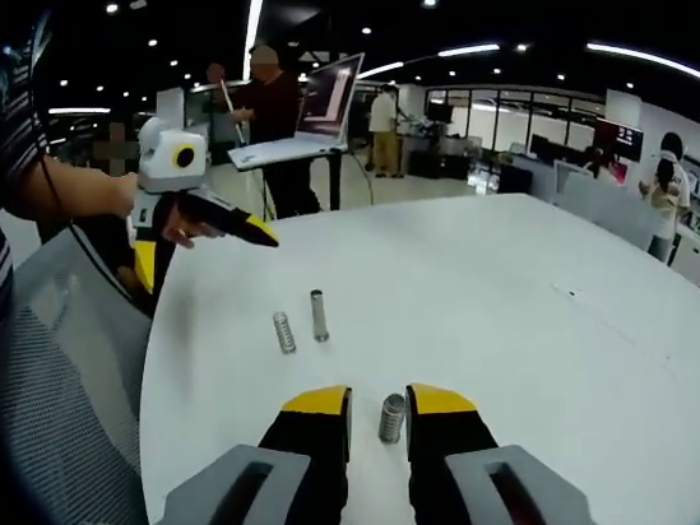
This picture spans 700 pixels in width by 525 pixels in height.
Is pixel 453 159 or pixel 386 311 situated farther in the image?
pixel 453 159

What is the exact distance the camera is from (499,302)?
32.4 centimetres

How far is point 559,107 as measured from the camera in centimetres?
350.1

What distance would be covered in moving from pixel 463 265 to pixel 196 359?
0.405 metres

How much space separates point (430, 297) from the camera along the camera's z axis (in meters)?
0.341

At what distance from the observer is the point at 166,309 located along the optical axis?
31.9 centimetres

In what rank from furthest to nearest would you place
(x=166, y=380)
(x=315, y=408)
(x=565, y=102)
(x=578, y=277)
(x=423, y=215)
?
(x=565, y=102) → (x=423, y=215) → (x=578, y=277) → (x=166, y=380) → (x=315, y=408)

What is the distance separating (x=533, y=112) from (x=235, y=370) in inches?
247.17

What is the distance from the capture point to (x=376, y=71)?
5143 millimetres

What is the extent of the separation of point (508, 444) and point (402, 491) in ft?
0.310

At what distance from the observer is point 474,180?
16.044ft

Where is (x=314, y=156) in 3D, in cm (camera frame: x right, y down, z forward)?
(-8.5, -24.8, 59.3)

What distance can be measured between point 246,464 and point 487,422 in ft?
0.675

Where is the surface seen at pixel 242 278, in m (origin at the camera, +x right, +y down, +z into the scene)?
(-0.164, 0.023, 0.390)

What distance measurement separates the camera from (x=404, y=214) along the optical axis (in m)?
0.637

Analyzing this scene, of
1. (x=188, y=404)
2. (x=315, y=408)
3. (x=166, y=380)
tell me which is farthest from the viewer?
(x=166, y=380)

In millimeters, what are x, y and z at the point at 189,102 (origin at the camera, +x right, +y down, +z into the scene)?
(-3465, -3387, 4232)

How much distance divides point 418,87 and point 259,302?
6.729 meters

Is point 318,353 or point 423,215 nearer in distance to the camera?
point 318,353

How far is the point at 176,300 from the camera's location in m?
0.339

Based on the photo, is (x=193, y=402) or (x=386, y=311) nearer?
(x=193, y=402)

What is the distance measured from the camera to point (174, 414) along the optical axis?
0.181 m

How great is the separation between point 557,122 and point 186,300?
6.145m
